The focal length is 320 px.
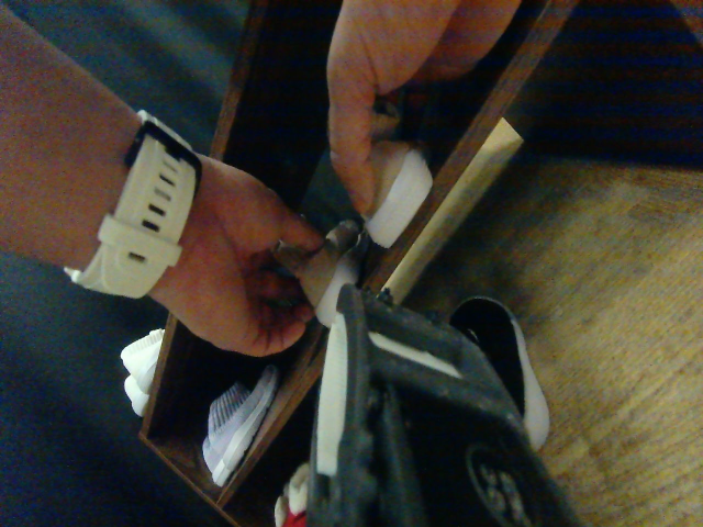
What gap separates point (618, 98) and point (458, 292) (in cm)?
20.2

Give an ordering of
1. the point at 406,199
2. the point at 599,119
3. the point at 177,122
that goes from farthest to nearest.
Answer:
the point at 177,122 → the point at 599,119 → the point at 406,199

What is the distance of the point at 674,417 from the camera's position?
134 mm

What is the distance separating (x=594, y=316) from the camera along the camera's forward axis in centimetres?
19.3

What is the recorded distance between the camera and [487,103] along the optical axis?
153 millimetres

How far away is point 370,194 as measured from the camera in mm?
172

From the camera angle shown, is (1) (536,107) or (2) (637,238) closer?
(2) (637,238)

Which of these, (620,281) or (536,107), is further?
(536,107)

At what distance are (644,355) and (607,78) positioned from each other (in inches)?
6.03

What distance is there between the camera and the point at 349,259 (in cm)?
21.4

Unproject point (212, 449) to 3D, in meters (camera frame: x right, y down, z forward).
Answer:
(-0.126, 0.226, 0.353)

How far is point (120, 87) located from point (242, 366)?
541 millimetres

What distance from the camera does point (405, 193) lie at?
167 mm

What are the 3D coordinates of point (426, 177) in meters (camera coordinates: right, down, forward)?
(0.049, -0.030, 0.168)

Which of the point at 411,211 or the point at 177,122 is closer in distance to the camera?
the point at 411,211

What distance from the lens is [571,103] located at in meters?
0.244

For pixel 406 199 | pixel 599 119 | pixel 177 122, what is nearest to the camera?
pixel 406 199

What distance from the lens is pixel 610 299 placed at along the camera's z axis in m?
0.191

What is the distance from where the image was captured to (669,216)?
0.187m

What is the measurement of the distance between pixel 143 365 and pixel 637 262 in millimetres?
421

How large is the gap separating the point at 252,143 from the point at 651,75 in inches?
9.31

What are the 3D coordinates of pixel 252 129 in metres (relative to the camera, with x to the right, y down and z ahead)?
(-0.058, -0.078, 0.239)

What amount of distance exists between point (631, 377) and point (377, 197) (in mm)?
150
